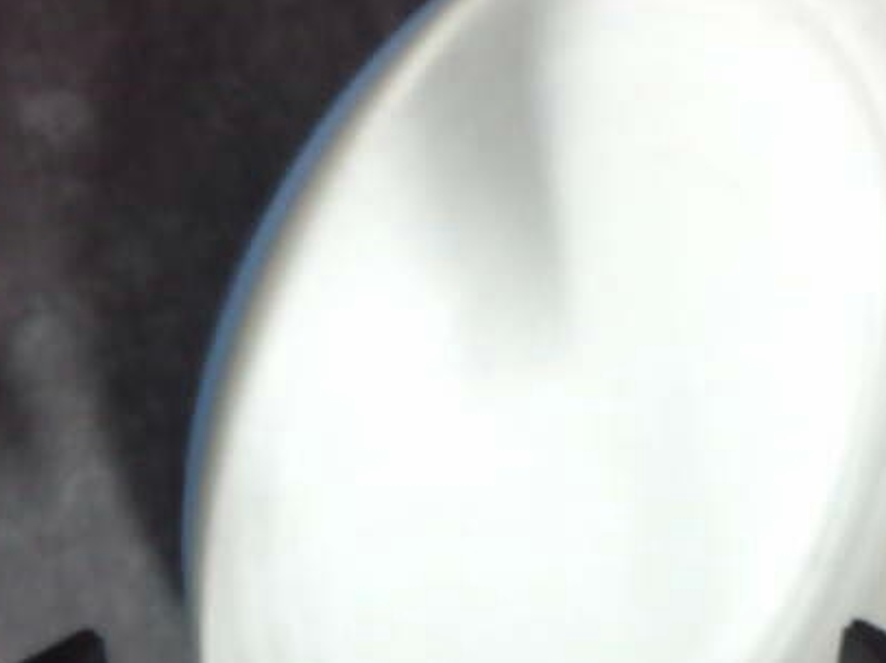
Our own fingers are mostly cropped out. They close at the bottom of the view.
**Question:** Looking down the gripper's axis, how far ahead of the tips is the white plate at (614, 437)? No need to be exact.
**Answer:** 77 mm

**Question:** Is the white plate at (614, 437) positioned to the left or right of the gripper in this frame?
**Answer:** Right

